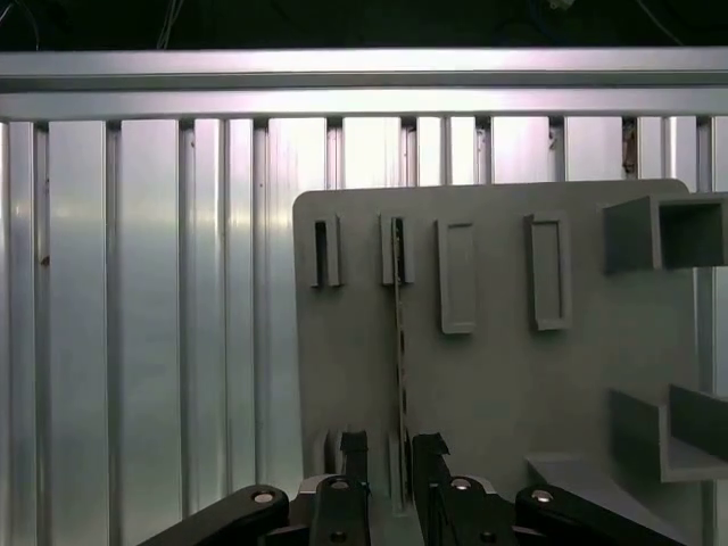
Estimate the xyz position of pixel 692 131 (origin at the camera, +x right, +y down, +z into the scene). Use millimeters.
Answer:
(177, -79, 240)

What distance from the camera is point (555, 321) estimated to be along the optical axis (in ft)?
0.725

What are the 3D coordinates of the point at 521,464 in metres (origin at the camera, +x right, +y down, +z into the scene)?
(0.082, 0.097, 0.232)

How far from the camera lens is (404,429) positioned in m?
0.224

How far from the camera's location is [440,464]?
129 millimetres

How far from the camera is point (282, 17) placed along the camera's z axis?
106.0 centimetres

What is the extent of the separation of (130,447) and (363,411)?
0.130 m

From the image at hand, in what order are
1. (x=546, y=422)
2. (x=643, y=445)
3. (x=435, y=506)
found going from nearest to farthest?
(x=435, y=506), (x=643, y=445), (x=546, y=422)

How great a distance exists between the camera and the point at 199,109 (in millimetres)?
241

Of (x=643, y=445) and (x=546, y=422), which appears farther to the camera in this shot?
(x=546, y=422)

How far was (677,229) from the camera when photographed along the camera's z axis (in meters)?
0.223

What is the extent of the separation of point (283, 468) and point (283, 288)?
97mm

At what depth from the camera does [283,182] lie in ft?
0.796

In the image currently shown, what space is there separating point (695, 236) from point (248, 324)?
0.745ft

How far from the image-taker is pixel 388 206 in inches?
9.12

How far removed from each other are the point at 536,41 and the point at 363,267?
1079 mm

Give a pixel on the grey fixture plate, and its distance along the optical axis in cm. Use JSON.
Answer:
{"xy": [513, 398], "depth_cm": 23.2}

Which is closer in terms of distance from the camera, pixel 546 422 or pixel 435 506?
pixel 435 506
